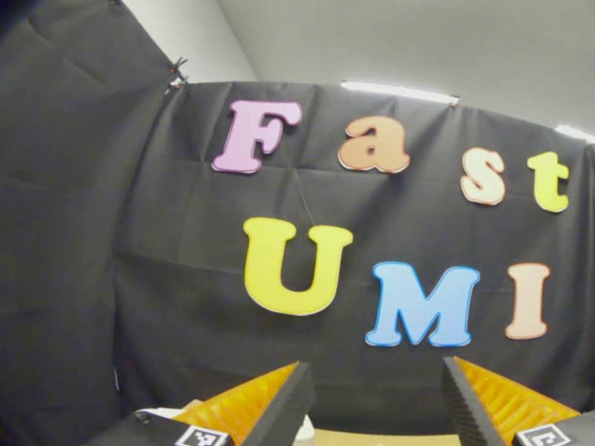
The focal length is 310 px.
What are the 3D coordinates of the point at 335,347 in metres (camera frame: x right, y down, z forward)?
(0.103, 0.456, 0.889)

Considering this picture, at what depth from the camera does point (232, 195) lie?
3.457 ft

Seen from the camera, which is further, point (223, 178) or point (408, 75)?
point (408, 75)

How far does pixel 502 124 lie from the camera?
0.899 m

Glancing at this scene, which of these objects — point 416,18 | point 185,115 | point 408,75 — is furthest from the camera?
point 408,75

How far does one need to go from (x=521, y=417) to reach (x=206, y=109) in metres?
1.367

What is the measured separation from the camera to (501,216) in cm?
84.0

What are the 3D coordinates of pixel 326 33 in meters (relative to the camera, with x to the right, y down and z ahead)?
(0.121, -1.911, 2.165)

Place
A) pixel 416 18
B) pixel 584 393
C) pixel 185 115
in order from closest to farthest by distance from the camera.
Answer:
pixel 584 393 → pixel 185 115 → pixel 416 18

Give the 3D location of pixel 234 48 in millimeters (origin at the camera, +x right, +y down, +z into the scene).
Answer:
(-750, -1895, 2423)

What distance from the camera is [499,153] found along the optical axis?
0.880 metres

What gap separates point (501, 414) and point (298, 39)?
119.68 inches

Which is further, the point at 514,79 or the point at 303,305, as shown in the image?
the point at 514,79

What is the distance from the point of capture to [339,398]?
84.4 centimetres

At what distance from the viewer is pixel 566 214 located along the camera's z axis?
2.541ft

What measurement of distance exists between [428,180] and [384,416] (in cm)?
95.8

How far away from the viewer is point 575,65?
128.5 cm

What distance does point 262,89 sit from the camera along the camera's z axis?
1172 millimetres

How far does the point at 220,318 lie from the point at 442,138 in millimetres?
1055

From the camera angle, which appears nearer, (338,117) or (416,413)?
(416,413)

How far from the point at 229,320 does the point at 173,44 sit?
2.097 m

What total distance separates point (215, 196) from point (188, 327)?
52.9 centimetres

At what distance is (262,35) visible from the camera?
2.353m
